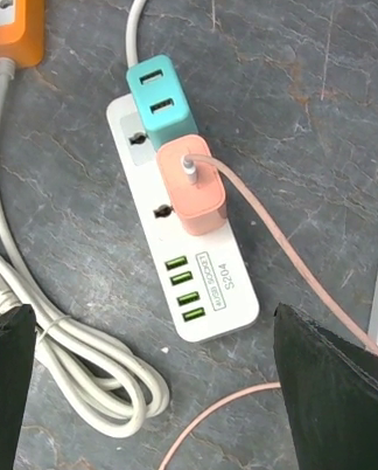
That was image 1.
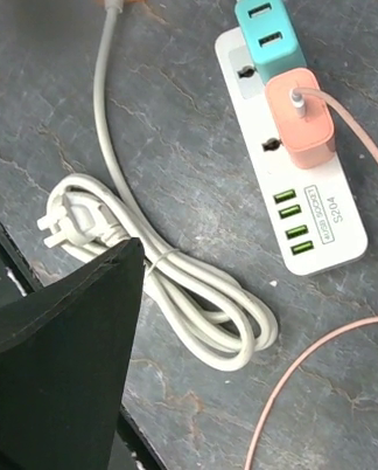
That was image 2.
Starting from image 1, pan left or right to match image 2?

left

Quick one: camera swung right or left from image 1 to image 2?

left

